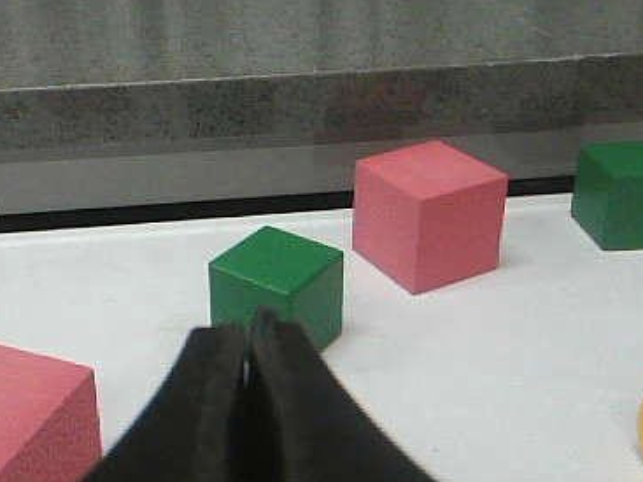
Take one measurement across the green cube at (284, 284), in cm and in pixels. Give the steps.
Actual size ≈ 6.7 cm
Edge pixels: (210, 268), (343, 298)
Apparent size = √((343 − 210)² + (298 − 268)²) = 136 px
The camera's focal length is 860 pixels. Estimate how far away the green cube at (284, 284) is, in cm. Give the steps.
Distance = focal length × actual size / apparent size = 860 × 6.7 / 136 = 42.4 cm
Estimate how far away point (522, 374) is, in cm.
40.6
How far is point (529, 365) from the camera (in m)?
0.411
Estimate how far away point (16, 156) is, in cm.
52.3
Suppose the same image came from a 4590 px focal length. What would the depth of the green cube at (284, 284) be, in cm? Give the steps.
Distance = focal length × actual size / apparent size = 4590 × 6.7 / 136 = 226.1 cm
